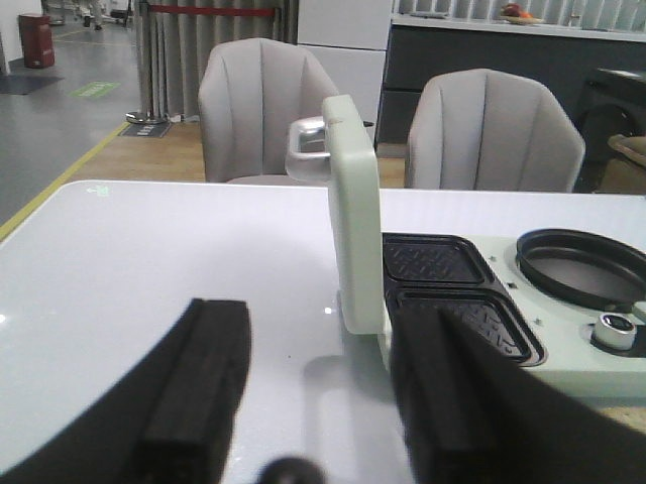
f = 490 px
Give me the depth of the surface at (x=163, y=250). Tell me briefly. The camera is separated from the surface at (x=163, y=250) by 27.0 in.
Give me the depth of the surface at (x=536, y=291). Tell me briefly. The surface at (x=536, y=291) appears at a camera distance of 21.4 in.
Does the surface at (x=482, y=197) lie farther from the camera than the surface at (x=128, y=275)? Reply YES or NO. YES
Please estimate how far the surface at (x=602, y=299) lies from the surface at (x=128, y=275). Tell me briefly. Straight-line distance, the surface at (x=602, y=299) to the surface at (x=128, y=275): 21.4 in.
